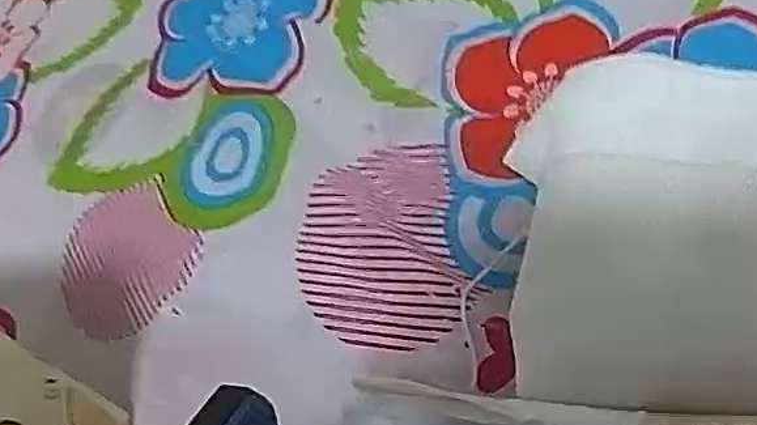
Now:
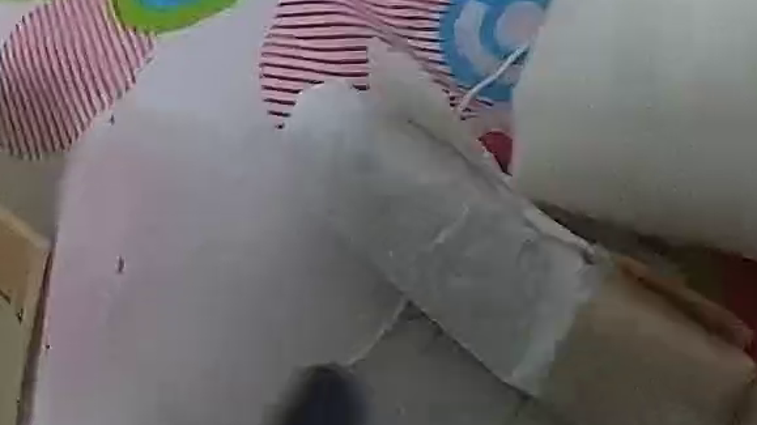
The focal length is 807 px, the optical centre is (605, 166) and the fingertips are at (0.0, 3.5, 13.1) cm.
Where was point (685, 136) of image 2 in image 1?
[643, 329]
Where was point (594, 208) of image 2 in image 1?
[577, 395]
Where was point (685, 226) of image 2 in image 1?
[655, 401]
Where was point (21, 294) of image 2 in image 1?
out of view
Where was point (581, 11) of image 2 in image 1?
[554, 227]
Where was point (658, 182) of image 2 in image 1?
[630, 371]
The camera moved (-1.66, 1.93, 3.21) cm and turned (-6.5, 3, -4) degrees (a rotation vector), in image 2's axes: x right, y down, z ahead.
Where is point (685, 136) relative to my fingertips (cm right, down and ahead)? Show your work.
Match in image 1: (643, 329)
Lens distortion: small
Without the rotation = (643, 329) rotated by (6.5, -3, 4) degrees = (592, 236)
Parallax in y = 236 − 136 = 100 px
Pixels from centre = 236 − 166 = 70 px
Depth = (focal length × move down − pixels from centre × move ahead) / parallax = (807 × 1.93 − 70 × 3.21) / 100 = (1557.51 − 224.7) / 100 = 1332.81 / 100 = 13.3 cm
Right of the camera = (x − centre x) × depth / focal length = (685 − 605) × 13.3 / 807 = 1.3 cm
Down from the camera = (y − centre y) × depth / focal length = (136 − 166) × 13.3 / 807 = -0.5 cm
Offset = (right, down, depth) − fingertips = (1.3, -0.5, 13.3) − (0.0, 3.5, 13.1) = (1.3, -4.0, 0.2) cm
Would closing now pinch that exact spot? no
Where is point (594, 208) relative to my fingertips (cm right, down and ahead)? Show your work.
Match in image 1: (577, 395)
Lens distortion: too large to triangulate
Depth ≈ 13.5 cm
Right of the camera = (x − centre x) × depth / focal length = (594 − 605) × 13.5 / 807 = -0.2 cm
Down from the camera = (y − centre y) × depth / focal length = (208 − 166) × 13.5 / 807 = 0.7 cm
Offset = (right, down, depth) − fingertips = (-0.2, 0.7, 13.5) − (0.0, 3.5, 13.1) = (-0.2, -2.8, 0.4) cm
Would closing now pinch that exact spot? no
